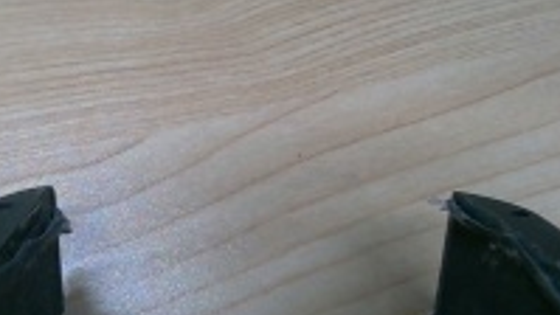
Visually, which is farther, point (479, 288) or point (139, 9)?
point (139, 9)

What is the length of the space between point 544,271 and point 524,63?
0.266 ft

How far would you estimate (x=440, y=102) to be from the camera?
0.138 m

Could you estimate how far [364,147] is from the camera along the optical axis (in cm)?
12.9

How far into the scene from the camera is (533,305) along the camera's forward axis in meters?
0.078

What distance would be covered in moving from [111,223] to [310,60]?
0.058m

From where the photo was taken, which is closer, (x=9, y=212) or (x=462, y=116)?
(x=9, y=212)

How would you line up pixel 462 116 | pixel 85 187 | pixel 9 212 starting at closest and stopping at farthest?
pixel 9 212
pixel 85 187
pixel 462 116

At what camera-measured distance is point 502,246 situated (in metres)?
0.084

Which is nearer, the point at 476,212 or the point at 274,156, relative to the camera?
the point at 476,212

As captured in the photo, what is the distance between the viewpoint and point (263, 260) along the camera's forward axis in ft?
0.368

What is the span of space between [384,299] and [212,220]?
0.034 meters

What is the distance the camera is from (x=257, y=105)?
13.1 cm

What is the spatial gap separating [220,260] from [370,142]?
0.134ft

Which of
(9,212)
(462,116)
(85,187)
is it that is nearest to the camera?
(9,212)

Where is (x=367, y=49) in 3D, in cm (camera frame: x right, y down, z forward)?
(1.9, -2.4, 14.4)

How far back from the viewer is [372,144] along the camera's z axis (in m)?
0.130

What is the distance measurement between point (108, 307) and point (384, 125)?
6.8 cm

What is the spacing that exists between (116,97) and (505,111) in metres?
0.083

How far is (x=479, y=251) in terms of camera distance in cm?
8.8

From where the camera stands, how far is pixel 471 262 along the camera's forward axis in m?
0.090

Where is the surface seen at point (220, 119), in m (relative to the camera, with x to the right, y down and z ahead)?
(-0.013, -0.008, 0.128)

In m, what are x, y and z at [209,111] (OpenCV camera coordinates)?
(-0.015, -0.010, 0.129)
